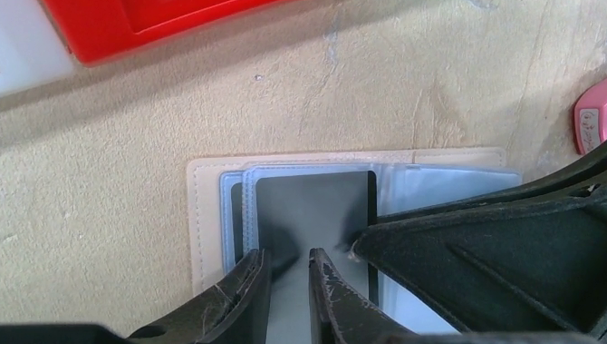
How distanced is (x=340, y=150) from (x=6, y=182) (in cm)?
12.1

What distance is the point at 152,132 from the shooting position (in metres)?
0.140

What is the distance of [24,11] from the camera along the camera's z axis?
0.085 meters

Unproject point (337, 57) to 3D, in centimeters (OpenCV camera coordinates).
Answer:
(1.4, -4.7, 16.5)

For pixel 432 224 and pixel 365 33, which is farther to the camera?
pixel 365 33

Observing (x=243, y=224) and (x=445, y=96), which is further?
(x=445, y=96)

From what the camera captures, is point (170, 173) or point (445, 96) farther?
point (445, 96)

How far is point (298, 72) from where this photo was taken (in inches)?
6.25

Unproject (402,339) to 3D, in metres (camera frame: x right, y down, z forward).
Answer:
(0.008, 0.014, 0.032)

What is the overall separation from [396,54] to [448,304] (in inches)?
4.24

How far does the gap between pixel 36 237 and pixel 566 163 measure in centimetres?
26.8

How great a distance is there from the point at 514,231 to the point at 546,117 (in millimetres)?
120

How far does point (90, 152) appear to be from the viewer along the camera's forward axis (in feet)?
0.436

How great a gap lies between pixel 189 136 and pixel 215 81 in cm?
2.3

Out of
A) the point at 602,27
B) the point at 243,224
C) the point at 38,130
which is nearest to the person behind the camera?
the point at 38,130

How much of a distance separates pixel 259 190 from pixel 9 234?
0.085 meters

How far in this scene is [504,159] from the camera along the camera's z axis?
0.687ft

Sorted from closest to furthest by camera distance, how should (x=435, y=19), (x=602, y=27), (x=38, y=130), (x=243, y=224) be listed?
(x=38, y=130)
(x=243, y=224)
(x=435, y=19)
(x=602, y=27)

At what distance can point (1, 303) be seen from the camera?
0.127 m

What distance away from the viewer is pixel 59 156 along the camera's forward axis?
13.0cm

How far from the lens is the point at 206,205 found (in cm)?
15.0

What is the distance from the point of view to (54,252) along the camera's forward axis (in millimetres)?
132

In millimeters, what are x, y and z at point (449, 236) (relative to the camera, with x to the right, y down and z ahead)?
(54, 24, 142)
